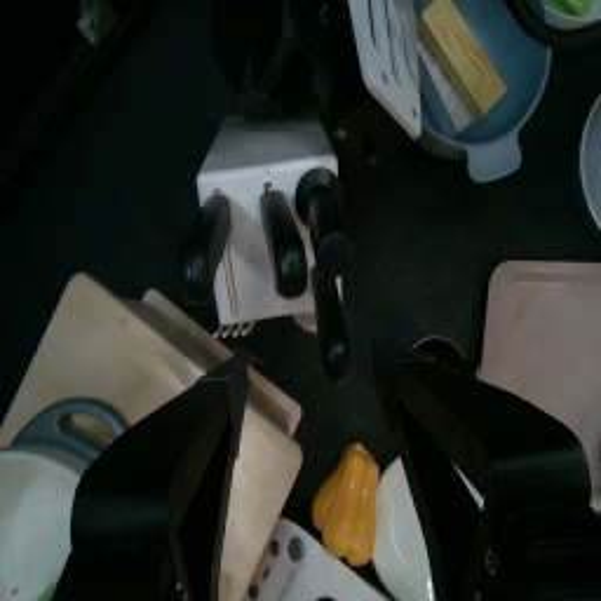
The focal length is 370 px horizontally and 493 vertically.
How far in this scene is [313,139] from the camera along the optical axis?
7.73 inches

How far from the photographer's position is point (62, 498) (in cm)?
19.4

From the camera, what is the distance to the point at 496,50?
294 mm

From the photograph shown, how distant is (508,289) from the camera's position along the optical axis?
31.0 centimetres

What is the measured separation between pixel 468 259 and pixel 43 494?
0.33 metres

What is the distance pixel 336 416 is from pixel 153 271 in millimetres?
182

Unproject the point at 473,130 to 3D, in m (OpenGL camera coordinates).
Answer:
(0.143, 0.104, -0.290)

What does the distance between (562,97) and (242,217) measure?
1.016 feet

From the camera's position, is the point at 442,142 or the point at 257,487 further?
the point at 442,142

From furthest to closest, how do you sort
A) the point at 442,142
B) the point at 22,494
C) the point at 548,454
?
the point at 442,142
the point at 22,494
the point at 548,454

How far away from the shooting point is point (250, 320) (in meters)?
0.20

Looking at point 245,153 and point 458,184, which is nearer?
point 245,153

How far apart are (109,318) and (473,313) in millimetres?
278

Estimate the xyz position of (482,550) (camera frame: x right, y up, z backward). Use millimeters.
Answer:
(40, -40, -78)

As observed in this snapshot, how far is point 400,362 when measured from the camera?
0.12 metres

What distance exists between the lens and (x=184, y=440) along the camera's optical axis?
0.08 metres

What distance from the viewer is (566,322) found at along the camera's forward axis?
1.013ft

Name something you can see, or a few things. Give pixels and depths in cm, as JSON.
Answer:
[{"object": "holder", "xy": [266, 170], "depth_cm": 17.6}]
